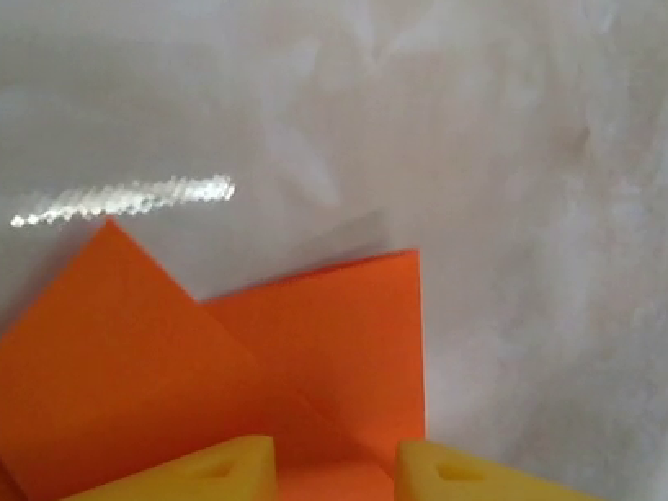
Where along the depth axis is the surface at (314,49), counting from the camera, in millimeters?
96 millimeters

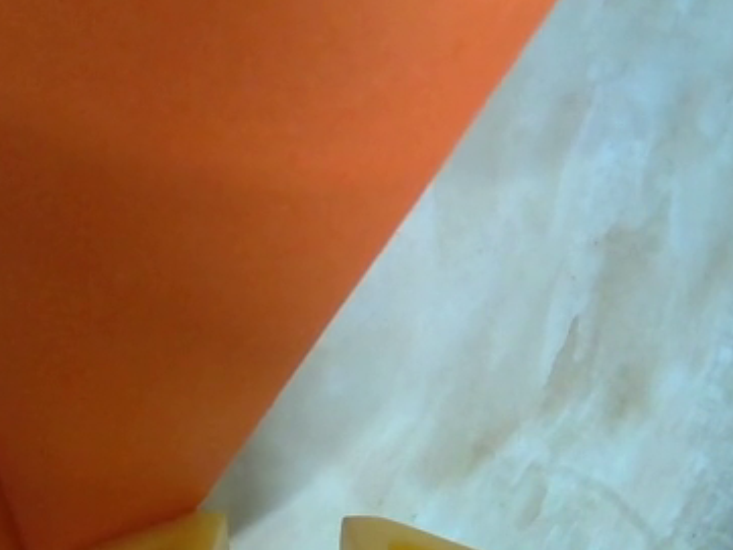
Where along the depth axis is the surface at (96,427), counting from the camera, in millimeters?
73 millimeters

